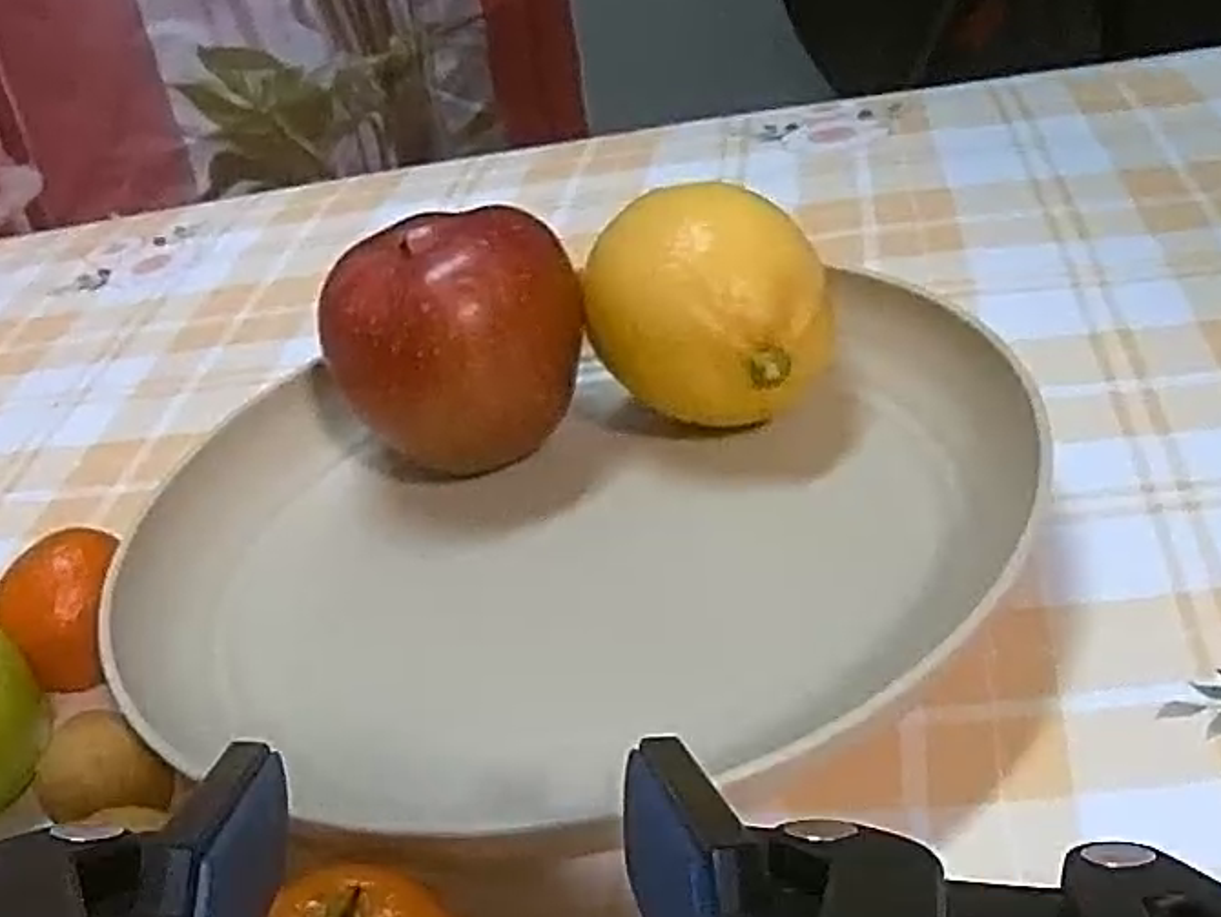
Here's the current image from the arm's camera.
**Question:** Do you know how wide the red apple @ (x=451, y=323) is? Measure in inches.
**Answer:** 2.3

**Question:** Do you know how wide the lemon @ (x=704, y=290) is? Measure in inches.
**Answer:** 2.1

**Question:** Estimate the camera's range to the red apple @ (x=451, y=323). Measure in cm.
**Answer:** 29.0

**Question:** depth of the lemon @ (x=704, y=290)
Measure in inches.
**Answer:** 11.2

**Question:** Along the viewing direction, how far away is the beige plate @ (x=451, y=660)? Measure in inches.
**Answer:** 10.6

